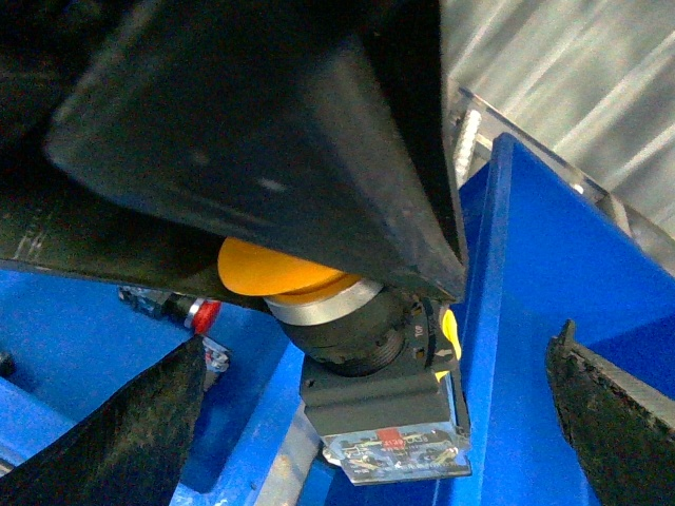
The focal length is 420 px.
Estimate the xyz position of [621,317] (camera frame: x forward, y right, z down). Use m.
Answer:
(0.582, 0.397, 0.083)

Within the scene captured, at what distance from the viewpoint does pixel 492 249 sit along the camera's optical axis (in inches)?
12.96

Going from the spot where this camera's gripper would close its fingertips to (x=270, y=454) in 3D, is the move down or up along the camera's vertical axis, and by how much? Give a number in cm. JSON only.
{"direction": "down", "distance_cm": 5.9}

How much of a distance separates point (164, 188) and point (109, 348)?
1.116 feet

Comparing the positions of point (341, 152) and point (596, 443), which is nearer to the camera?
point (341, 152)

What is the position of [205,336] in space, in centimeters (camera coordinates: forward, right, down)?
(34.7, -11.0, 6.5)

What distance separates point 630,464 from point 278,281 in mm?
71

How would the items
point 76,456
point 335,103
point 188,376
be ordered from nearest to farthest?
point 335,103, point 76,456, point 188,376

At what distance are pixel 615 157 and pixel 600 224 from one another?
0.604 metres

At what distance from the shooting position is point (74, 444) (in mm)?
67

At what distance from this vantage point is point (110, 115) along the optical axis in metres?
0.035

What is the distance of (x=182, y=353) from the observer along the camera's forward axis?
0.090 m

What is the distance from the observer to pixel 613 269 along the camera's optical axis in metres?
0.543

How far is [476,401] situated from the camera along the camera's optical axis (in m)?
0.233

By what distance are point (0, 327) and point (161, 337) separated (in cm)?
11.1

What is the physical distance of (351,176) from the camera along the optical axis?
44 mm

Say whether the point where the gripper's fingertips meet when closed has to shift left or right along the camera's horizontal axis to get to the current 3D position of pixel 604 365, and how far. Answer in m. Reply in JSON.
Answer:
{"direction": "right", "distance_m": 0.046}

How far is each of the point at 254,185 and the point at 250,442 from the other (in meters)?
0.156

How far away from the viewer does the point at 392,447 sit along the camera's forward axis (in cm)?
9.8

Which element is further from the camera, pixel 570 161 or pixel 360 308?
pixel 570 161

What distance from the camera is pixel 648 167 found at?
3.185ft

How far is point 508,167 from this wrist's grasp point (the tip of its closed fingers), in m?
0.392

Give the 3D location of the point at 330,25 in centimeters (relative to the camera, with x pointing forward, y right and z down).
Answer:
(3.9, -0.1, -2.1)

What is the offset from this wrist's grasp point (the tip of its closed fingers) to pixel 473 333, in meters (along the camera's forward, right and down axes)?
(0.168, 0.079, 0.026)

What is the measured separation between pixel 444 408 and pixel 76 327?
332 mm

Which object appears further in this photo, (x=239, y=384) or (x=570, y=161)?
(x=570, y=161)

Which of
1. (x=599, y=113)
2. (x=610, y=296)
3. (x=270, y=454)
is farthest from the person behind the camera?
(x=599, y=113)
